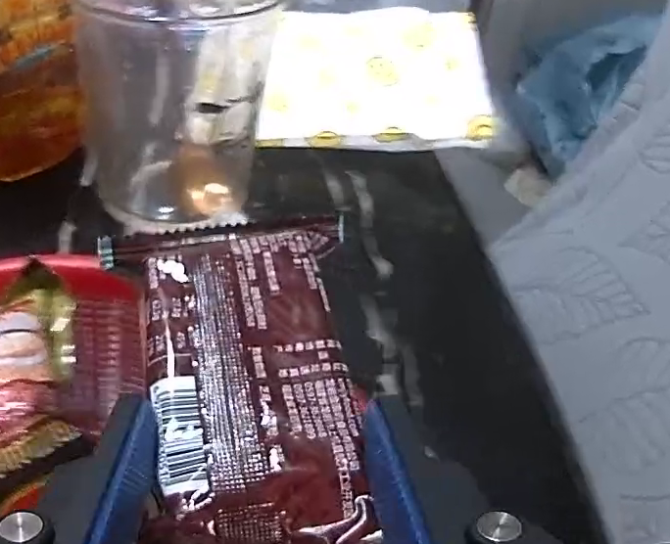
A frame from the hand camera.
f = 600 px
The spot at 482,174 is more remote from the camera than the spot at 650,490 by 121.5 cm.
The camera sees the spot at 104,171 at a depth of 25.3 cm.
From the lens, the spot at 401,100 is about 32.1 cm away.
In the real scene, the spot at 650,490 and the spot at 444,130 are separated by 29.4 cm, point to point.
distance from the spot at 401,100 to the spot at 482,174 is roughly 132.8 cm
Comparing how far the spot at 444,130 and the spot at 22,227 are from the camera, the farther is the spot at 444,130.
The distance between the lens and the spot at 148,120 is 21.8 cm.
